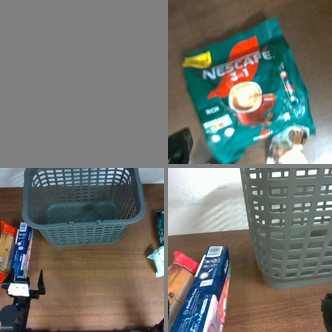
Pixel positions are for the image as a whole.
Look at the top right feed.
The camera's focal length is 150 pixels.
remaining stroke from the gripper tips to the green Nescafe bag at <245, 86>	5.9 inches
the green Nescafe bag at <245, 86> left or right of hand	left
